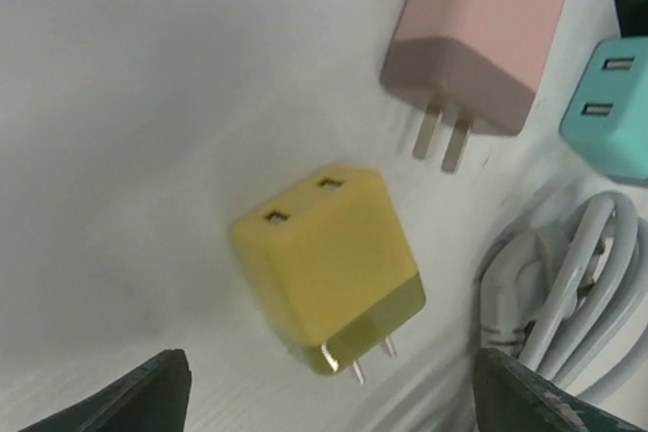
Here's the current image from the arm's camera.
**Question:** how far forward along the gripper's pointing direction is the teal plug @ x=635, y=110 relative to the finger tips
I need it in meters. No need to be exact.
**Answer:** Approx. 0.10m

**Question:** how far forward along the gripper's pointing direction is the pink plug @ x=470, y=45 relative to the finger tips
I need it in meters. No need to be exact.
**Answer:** Approx. 0.07m

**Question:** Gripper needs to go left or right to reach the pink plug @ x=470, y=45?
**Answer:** Right

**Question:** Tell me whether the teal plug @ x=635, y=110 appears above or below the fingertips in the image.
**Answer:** Above

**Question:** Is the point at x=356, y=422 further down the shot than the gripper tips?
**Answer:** Yes

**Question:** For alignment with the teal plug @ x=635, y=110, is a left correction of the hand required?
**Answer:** No

